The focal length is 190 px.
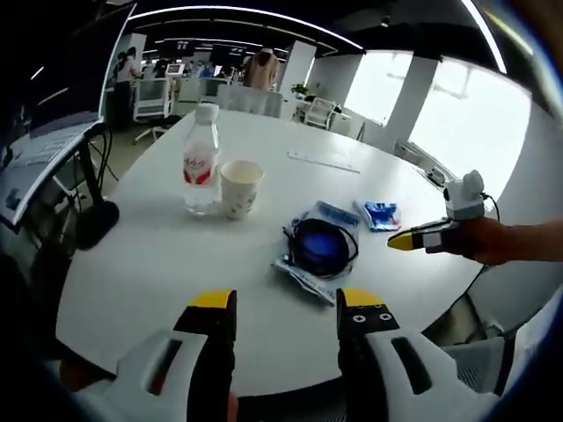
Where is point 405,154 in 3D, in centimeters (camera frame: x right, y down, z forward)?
(164.8, -77.6, 212.5)

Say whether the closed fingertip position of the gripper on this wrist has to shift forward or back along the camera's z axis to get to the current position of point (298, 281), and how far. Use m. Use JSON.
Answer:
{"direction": "forward", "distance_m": 0.094}

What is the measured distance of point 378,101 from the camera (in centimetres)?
295.8

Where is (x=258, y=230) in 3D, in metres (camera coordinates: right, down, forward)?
(-0.047, 0.033, 0.295)

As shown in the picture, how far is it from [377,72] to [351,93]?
3.158 ft

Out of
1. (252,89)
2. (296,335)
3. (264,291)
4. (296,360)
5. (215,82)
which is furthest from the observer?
(215,82)

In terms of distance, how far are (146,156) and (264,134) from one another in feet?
1.52

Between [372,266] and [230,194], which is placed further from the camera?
[372,266]

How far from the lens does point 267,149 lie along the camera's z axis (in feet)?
1.91

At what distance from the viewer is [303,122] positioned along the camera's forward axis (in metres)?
3.18

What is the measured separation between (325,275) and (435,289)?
0.933ft

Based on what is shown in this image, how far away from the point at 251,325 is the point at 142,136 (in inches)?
115.17

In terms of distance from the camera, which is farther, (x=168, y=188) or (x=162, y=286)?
(x=168, y=188)

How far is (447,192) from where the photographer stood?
21.4 centimetres

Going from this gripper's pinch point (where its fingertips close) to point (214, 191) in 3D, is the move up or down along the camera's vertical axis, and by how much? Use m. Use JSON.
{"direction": "up", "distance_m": 0.079}

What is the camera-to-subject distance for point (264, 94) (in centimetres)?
101.2

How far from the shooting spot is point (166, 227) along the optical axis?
0.793ft

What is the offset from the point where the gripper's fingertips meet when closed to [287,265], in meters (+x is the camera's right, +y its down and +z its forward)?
(0.002, 0.023, 0.114)

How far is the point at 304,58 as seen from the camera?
13.811 ft

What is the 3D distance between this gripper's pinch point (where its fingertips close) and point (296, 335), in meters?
0.11

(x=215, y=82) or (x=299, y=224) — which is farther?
(x=215, y=82)

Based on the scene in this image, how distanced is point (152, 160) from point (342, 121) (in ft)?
11.54

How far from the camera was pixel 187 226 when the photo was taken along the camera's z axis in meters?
0.26

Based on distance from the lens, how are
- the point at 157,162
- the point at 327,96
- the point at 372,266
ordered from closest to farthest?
1. the point at 372,266
2. the point at 157,162
3. the point at 327,96

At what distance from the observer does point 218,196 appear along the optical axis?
334 mm

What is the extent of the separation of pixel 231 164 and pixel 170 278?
193 mm

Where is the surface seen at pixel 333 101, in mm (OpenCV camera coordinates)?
(1265, -2953, 4339)
